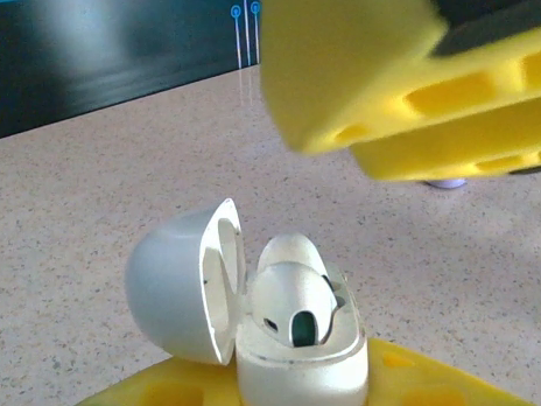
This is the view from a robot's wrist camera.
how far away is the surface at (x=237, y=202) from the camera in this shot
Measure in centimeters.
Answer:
42.8 cm
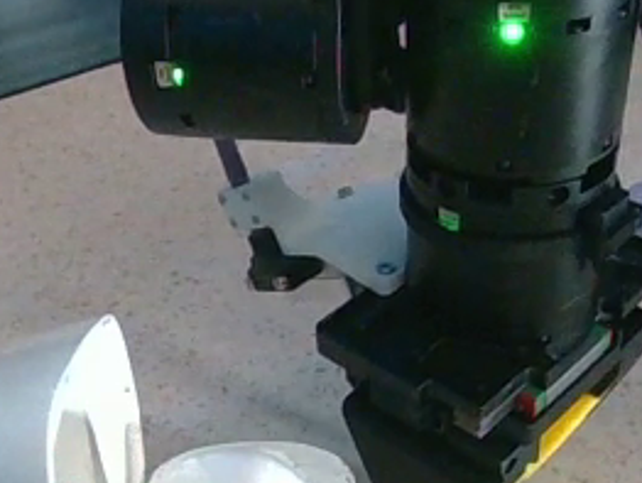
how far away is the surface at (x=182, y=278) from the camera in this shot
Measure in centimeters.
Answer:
48.9 cm
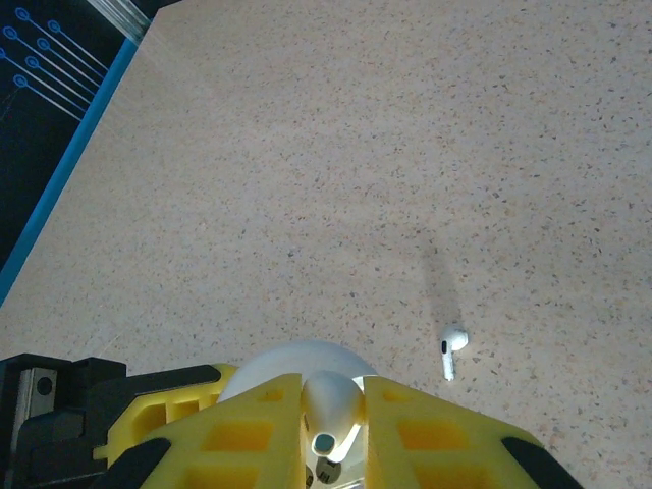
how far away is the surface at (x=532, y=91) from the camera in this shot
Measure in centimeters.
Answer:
29.5 cm
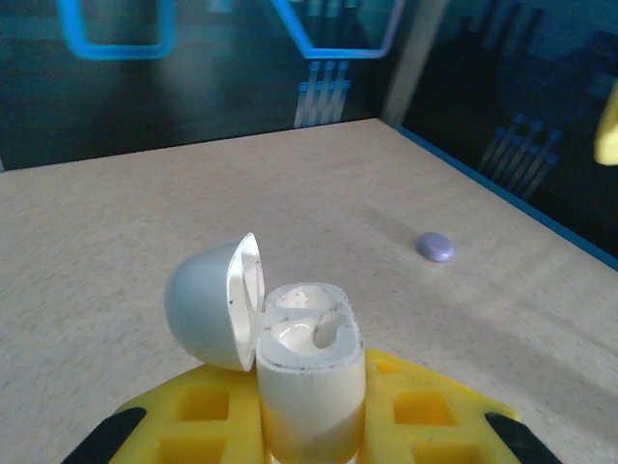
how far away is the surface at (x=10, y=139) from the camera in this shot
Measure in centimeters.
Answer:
48.2 cm
